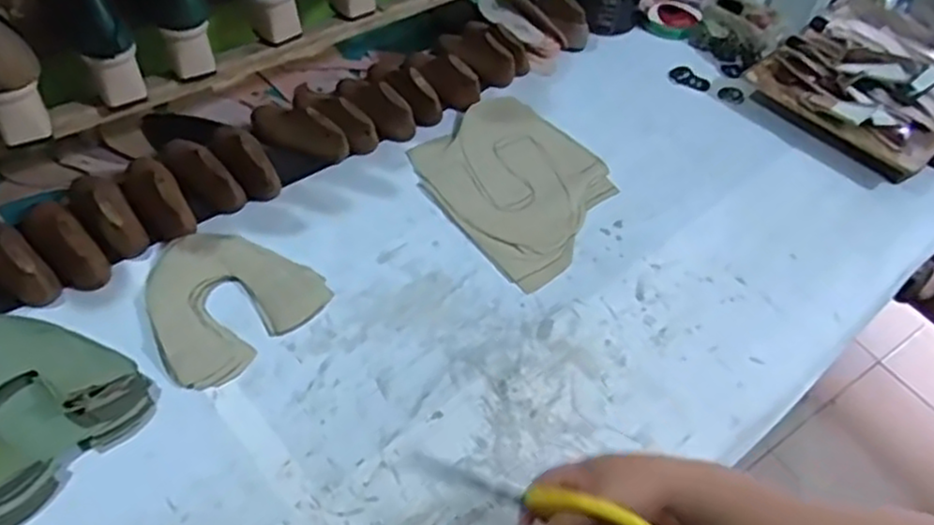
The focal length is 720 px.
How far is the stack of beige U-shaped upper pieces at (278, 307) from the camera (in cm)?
76.1
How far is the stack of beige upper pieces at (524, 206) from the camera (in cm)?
90.7
